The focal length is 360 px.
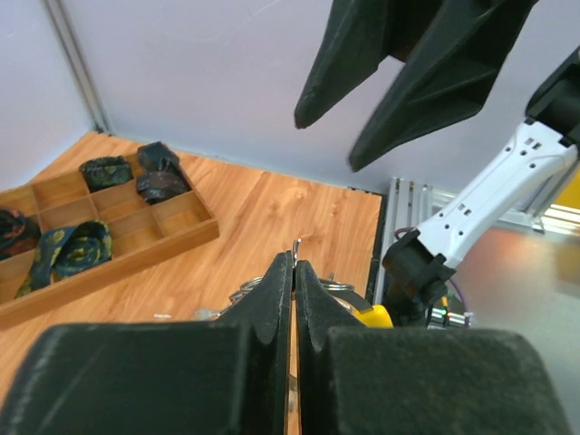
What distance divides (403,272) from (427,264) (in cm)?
3.2

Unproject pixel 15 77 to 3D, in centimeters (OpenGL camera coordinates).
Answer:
(-53.1, 27.2, -66.3)

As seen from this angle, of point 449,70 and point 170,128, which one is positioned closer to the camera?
point 449,70

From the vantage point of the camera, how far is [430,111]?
0.576 feet

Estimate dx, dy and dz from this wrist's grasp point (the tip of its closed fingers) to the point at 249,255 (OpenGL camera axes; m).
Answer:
(-0.080, -0.042, -0.476)

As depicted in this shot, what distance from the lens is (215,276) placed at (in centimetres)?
59.2

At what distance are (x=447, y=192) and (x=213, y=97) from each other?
54.6 centimetres

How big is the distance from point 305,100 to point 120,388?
16.6cm

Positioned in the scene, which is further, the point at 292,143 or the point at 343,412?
the point at 292,143

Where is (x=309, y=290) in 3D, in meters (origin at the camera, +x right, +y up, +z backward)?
(0.004, -0.020, -0.102)

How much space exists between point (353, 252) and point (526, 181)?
305 mm

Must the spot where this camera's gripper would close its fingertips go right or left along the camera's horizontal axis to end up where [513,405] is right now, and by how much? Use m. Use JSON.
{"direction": "right", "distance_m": 0.020}

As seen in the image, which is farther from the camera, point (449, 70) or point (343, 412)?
point (449, 70)

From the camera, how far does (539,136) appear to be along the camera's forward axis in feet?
1.300

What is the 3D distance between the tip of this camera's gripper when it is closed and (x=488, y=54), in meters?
0.129

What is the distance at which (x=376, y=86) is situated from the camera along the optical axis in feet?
2.136

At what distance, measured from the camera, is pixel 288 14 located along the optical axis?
1.988ft

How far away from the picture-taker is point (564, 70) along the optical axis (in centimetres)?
38.7

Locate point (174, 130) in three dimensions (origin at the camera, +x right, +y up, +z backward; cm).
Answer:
(-29.2, 21.6, -85.0)

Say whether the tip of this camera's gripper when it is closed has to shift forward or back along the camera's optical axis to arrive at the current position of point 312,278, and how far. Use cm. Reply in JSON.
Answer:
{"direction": "back", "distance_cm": 3.6}

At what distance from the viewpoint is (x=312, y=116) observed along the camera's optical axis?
18.7 cm

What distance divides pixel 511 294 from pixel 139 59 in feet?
2.798

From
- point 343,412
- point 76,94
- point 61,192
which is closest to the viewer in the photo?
point 343,412

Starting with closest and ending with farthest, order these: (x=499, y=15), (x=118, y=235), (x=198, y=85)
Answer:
(x=499, y=15), (x=118, y=235), (x=198, y=85)

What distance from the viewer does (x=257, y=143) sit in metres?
0.814

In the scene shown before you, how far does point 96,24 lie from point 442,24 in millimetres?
798

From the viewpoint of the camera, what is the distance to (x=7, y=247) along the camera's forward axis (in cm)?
53.1
